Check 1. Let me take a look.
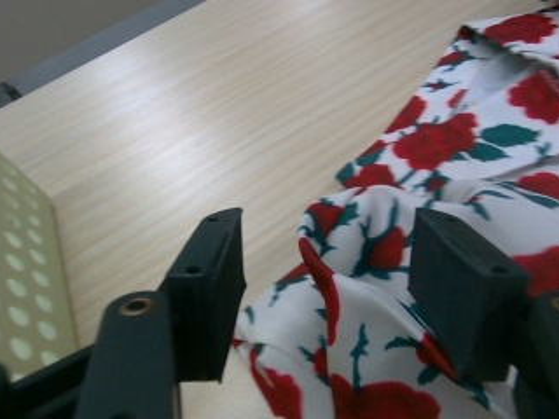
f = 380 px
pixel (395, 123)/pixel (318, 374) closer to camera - Pixel (318, 374).
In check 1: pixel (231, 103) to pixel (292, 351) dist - 18.7 cm.
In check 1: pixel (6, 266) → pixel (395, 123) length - 19.7 cm.
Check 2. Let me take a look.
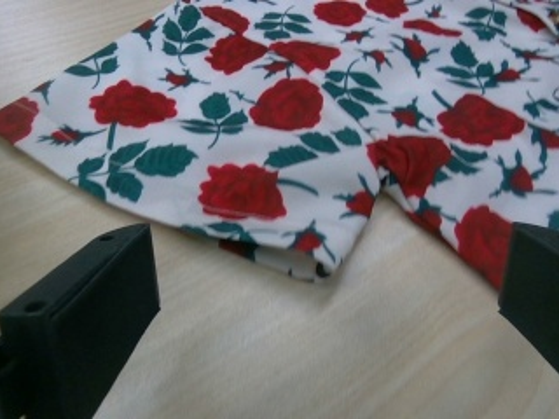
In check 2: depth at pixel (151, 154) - 15.5 cm.
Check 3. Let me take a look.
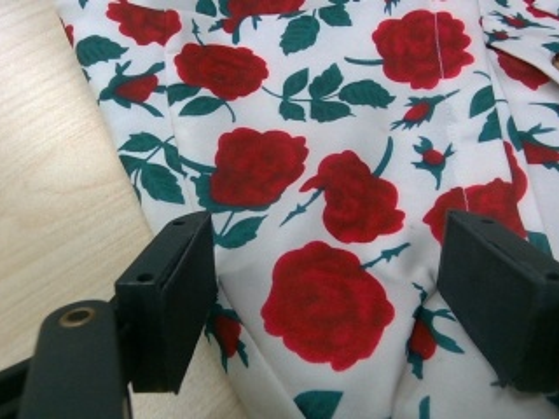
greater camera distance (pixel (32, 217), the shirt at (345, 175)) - Pixel (32, 217).
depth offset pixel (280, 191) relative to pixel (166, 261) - 3.7 cm.
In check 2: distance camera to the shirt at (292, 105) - 17.6 cm.
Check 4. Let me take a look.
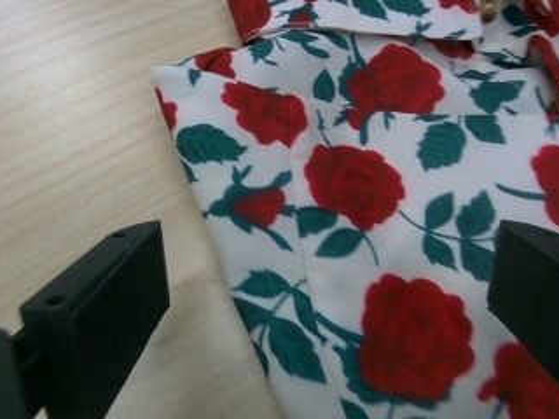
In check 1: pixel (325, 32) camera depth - 28.7 cm.
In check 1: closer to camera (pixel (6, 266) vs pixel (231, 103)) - Pixel (6, 266).
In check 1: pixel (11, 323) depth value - 14.5 cm.
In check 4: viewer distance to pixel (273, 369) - 9.3 cm.
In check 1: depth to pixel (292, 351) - 12.5 cm.
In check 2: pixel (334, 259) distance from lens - 11.6 cm.
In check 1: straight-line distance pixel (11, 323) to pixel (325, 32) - 26.5 cm.
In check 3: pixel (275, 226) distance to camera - 10.1 cm.
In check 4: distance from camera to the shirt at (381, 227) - 11.3 cm.
